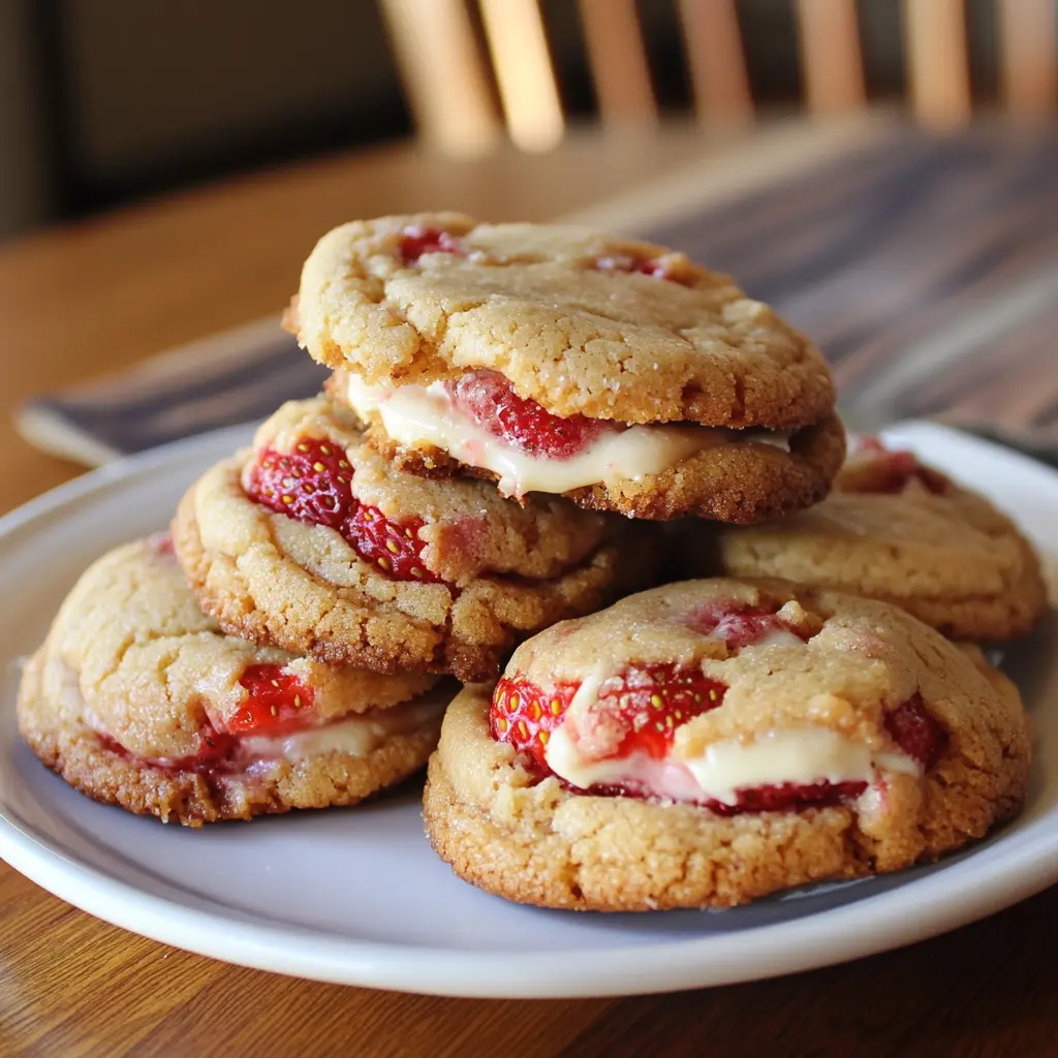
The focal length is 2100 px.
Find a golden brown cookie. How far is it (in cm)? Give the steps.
Pixel: (721, 752)
Endpoints: (430, 782), (1022, 718)
Span in pixels = sqrt((1022 - 430)^2 + (782 - 718)^2) = 595 px
Real span ≈ 8.2 cm
Distance from the camera = focal length * real span / span in pixels = 2100 * 8.2 / 595 = 28.9 cm
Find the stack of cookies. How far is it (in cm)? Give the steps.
Pixel: (530, 539)
Endpoints: (100, 562), (1026, 628)
Span in pixels = sqrt((1026 - 100)^2 + (628 - 562)^2) = 928 px
Real span ≈ 14.1 cm
Distance from the camera = focal length * real span / span in pixels = 2100 * 14.1 / 928 = 31.9 cm
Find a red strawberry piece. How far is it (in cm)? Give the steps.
Pixel: (618, 701)
Endpoints: (489, 719), (721, 698)
Span in pixels = sqrt((721 - 489)^2 + (719 - 698)^2) = 233 px
Real span ≈ 3.2 cm
Distance from the camera = focal length * real span / span in pixels = 2100 * 3.2 / 233 = 28.8 cm
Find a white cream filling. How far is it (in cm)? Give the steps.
Pixel: (524, 469)
Endpoints: (349, 402), (787, 449)
Span in pixels = sqrt((787 - 349)^2 + (449 - 402)^2) = 441 px
Real span ≈ 6.7 cm
Distance from the camera = focal length * real span / span in pixels = 2100 * 6.7 / 441 = 31.9 cm
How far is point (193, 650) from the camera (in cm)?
32.5
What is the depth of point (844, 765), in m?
0.28
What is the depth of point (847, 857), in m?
0.28
